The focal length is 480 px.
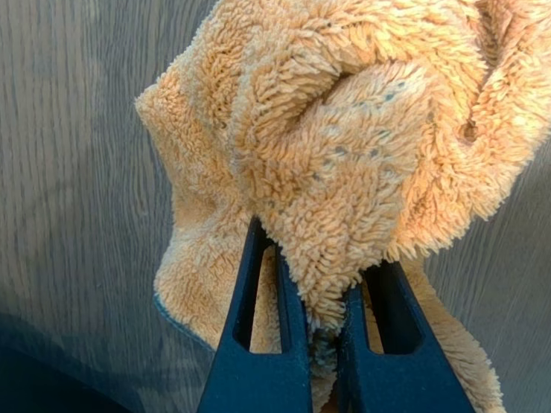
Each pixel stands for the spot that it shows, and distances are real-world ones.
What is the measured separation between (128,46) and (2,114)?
0.125m

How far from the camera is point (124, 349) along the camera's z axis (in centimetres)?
49.6

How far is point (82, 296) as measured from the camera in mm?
472

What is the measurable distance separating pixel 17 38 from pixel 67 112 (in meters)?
0.065

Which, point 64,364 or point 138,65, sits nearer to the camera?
point 138,65

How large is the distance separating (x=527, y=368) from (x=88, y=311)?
0.448 metres

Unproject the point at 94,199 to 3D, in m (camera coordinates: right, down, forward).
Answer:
(-0.162, -0.006, 0.428)

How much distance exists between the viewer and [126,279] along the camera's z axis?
462 millimetres

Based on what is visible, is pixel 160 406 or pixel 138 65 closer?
pixel 138 65

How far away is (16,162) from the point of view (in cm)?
41.7

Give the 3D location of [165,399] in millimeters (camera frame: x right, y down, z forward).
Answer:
(-121, 212, 522)

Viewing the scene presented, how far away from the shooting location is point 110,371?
50.9cm

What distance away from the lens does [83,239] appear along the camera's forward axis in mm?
446

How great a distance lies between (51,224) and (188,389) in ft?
0.740

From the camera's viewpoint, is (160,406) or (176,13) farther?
(160,406)

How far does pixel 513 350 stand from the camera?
1.551 ft

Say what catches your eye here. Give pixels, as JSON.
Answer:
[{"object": "cloth", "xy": [360, 108]}]

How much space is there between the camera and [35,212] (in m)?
0.436
